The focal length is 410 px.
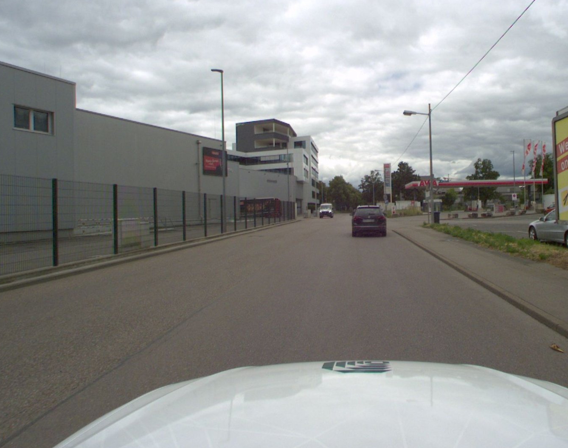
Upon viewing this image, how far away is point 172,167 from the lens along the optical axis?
141 feet

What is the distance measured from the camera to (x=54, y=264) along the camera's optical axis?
12.6m

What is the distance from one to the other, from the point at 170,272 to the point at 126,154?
1198 inches

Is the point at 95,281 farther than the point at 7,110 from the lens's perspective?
No

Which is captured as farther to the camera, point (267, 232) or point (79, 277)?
point (267, 232)

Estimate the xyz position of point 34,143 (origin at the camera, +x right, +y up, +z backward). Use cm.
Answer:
(-1388, 462, -2596)

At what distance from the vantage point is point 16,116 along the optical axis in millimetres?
25627

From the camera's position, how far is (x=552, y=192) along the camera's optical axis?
10100 mm

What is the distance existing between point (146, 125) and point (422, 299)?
3800cm

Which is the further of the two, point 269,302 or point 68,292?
point 68,292

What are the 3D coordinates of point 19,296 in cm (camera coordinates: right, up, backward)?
(-464, -126, -838)

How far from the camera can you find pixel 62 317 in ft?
21.4

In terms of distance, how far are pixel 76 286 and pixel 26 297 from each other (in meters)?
1.07

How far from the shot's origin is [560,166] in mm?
9466

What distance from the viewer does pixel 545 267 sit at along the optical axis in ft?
27.7

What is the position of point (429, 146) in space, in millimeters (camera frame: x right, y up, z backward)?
(9629, 5019, -25634)

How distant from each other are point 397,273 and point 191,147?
38827 mm

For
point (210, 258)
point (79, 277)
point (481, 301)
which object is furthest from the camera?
point (210, 258)

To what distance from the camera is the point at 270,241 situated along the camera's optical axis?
63.7 ft

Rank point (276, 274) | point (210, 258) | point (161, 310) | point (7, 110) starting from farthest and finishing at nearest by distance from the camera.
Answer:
point (7, 110)
point (210, 258)
point (276, 274)
point (161, 310)

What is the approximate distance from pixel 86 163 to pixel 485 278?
34.2 metres

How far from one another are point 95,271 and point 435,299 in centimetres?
863

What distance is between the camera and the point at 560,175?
31.0 ft
